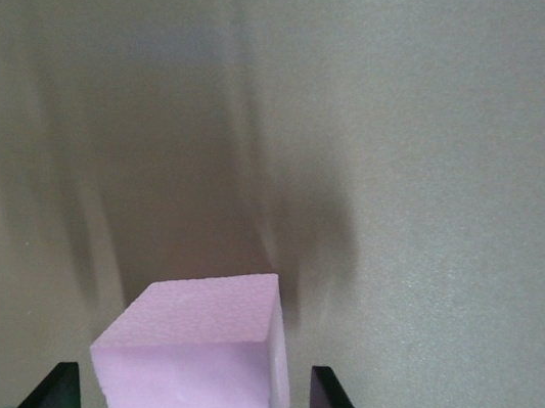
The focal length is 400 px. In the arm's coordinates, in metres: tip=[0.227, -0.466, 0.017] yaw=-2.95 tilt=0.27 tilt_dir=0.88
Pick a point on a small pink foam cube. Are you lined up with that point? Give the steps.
Small pink foam cube: pixel (198, 387)
Going straight down, the gripper lands at: (196, 386)
Gap right in the image ≈ 0.011 m
Gap up in the image ≈ 0.026 m
Image right, in the arm's axes = (cos(yaw), sin(yaw)) = (cos(-2.95), sin(-2.95)) = (-0.982, -0.190)
Image up, in the arm's axes = (-sin(yaw), cos(yaw)) = (0.190, -0.982)
Move = gap right × image right + gap up × image up = 0.011 × (-0.982, -0.190) + 0.026 × (0.190, -0.982) = (-0.006, -0.028) m
Target = tip + move = (0.227, -0.466) + (-0.006, -0.028) = (0.221, -0.494) m
Distance to move = √((-0.006)² + (-0.028)²) = 0.029 m
Lined up (within 0.02 m)? 0.029 ≥ 0.02, so no
